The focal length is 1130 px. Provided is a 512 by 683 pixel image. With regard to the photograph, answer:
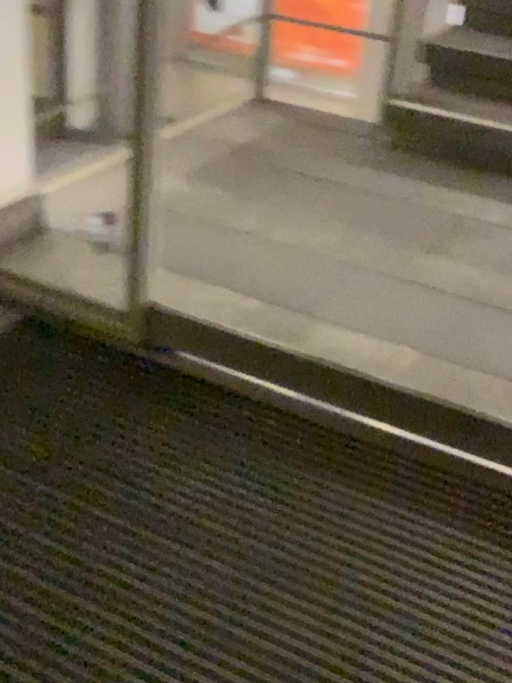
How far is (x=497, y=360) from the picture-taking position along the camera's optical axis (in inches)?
111

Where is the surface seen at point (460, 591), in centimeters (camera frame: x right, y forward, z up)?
(37, 206, -45)

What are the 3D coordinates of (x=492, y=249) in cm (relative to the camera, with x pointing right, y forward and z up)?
(71, 343, 28)

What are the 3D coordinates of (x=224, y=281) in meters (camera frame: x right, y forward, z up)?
(-0.09, 3.09, 0.17)

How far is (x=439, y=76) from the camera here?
4.31m

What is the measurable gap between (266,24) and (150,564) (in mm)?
2870

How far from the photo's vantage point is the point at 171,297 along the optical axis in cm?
297

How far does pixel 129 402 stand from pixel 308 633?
0.78 meters

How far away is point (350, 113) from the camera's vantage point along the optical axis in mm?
4411

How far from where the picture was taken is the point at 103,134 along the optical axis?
4286 millimetres

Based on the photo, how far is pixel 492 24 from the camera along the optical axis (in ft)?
14.4

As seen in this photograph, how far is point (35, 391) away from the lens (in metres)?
2.52

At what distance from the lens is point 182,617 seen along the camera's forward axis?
193 centimetres

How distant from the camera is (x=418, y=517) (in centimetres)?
224

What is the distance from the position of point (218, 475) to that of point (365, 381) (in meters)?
0.44
